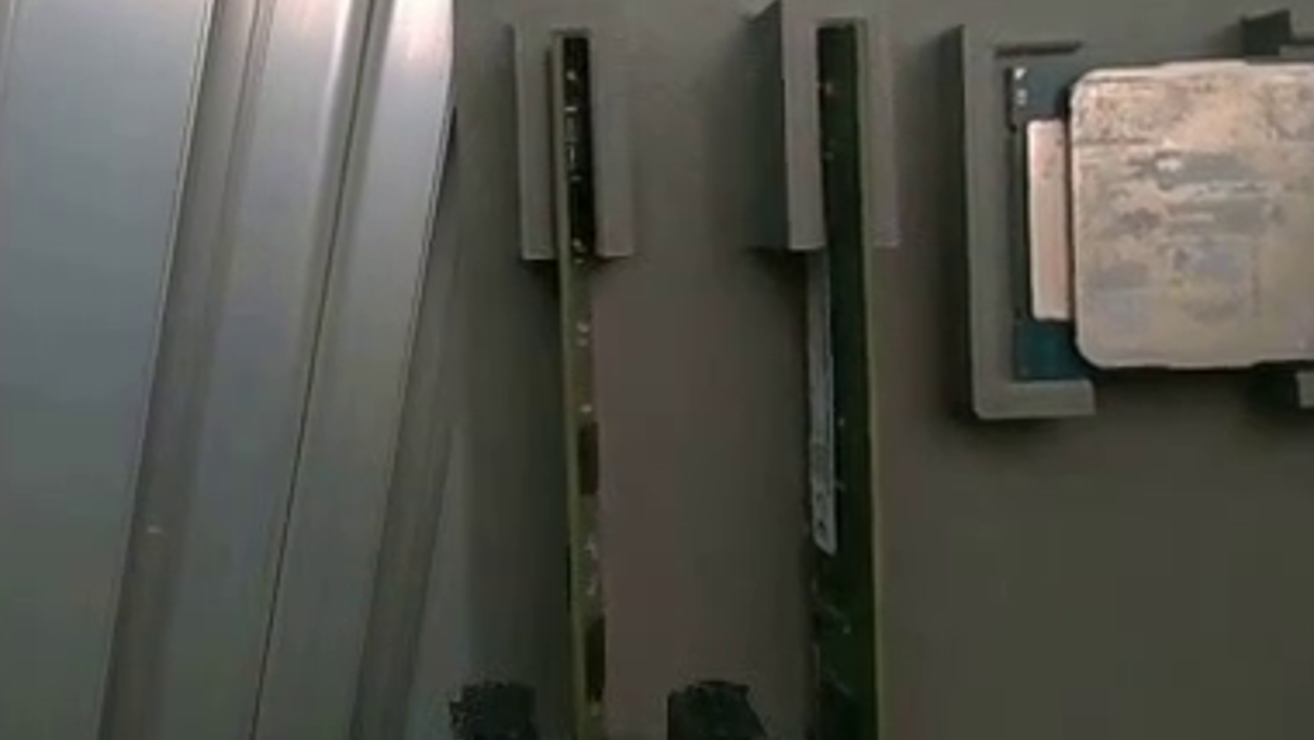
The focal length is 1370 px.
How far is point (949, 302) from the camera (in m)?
0.205
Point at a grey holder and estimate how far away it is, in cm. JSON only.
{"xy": [700, 454], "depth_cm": 20.7}
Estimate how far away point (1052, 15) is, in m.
0.205
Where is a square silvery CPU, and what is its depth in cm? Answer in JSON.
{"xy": [1201, 219], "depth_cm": 19.2}
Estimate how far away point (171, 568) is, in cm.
21.6
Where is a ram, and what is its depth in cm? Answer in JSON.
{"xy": [582, 523], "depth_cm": 18.8}
